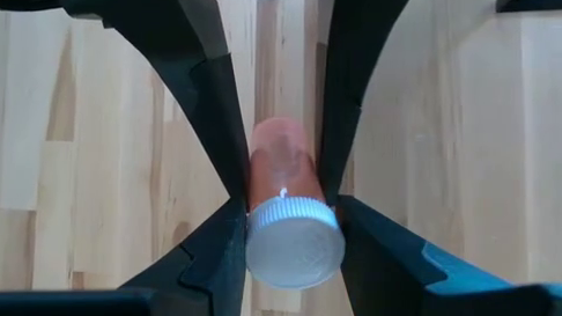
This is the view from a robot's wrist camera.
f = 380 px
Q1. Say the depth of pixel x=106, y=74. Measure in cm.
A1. 35.6cm

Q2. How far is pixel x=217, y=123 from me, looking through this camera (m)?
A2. 0.103m

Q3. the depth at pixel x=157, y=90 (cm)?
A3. 34.9cm

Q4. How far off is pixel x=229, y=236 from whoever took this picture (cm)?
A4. 7.7cm

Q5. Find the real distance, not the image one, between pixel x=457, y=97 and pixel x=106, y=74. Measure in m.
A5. 0.321m

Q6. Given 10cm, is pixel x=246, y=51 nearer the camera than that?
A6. no

